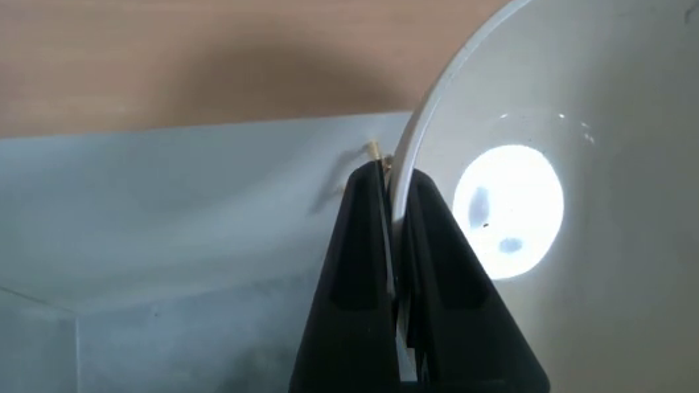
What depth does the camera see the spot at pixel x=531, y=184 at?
16 cm

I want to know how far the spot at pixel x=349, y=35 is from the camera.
21 cm

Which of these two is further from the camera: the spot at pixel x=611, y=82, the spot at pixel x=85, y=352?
the spot at pixel x=85, y=352

